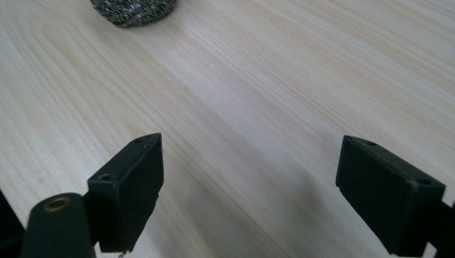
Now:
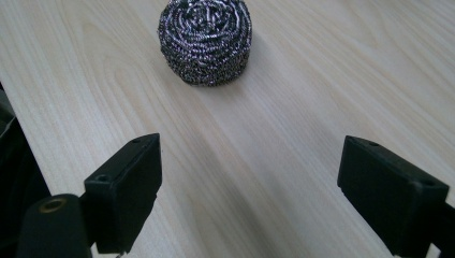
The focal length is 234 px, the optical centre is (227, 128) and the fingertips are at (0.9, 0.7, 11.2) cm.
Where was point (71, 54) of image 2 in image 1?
out of view
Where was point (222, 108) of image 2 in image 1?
[165, 49]
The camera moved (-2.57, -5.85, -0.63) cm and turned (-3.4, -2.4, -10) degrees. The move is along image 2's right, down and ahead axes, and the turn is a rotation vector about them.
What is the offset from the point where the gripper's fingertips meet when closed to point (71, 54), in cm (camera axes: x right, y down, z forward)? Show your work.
Same point in image 1: out of view, so can't triangulate
Depth ≈ 17.0 cm
Right of the camera = (x - centre x) × depth / focal length = (71 - 227) × 17.0 / 234 = -11.3 cm
Down from the camera = (y - centre y) × depth / focal length = (54 - 128) × 17.0 / 234 = -5.4 cm
Offset = (right, down, depth) - fingertips = (-11.3, -5.4, 17.0) - (0.9, 0.7, 11.2) = (-12.2, -6.1, 5.8) cm
Between the fingers? no
